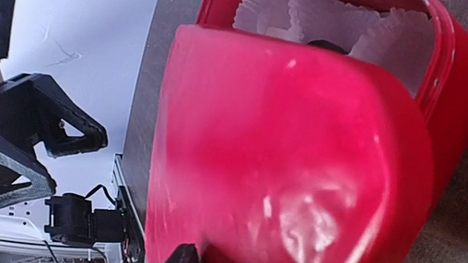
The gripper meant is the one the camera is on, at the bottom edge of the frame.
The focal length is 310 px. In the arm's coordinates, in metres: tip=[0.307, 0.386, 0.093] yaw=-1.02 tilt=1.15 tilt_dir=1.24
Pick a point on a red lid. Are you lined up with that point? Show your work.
Red lid: pixel (291, 161)
Where the gripper would land, going straight down: (257, 257)
Error right in the picture: about 0.030 m
Error up in the picture: about 0.028 m
Picture right, in the arm's axes = (cos(yaw), sin(yaw)) = (cos(-1.02), sin(-1.02)) = (0.523, -0.852)
Picture up, in the arm's axes = (-sin(yaw), cos(yaw)) = (0.852, 0.523)
Move = error right * picture right + error up * picture up = 0.030 * (0.523, -0.852) + 0.028 * (0.852, 0.523) = (0.040, -0.011) m
New position = tip + move = (0.307, 0.386) + (0.040, -0.011) = (0.347, 0.375) m
Distance to move = sqrt(0.040^2 + (-0.011)^2) = 0.041 m
Lined up (within 0.02 m)? 0.041 >= 0.02, so no
